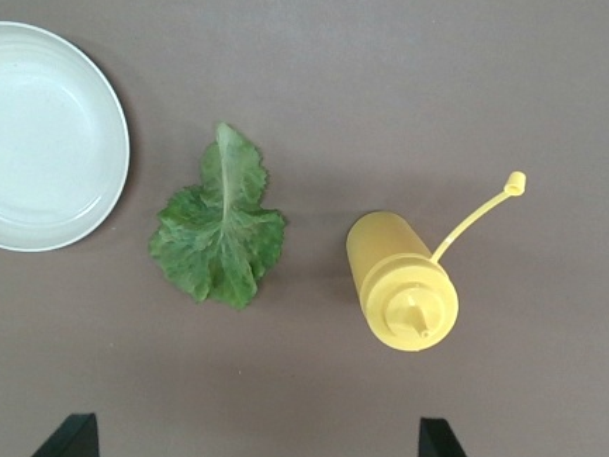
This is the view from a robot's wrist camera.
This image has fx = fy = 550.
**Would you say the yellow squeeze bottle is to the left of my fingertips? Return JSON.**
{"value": false}

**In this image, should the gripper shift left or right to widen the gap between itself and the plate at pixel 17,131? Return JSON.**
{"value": "right"}

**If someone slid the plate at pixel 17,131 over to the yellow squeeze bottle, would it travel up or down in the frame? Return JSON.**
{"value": "down"}

